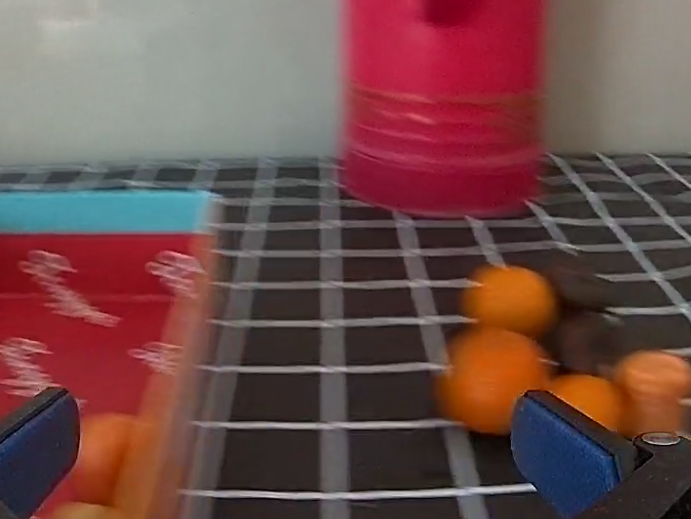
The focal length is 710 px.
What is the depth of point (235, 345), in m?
0.31
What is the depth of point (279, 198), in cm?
47.6
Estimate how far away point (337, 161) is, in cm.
54.2
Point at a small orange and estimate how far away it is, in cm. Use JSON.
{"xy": [516, 300], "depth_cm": 29.0}
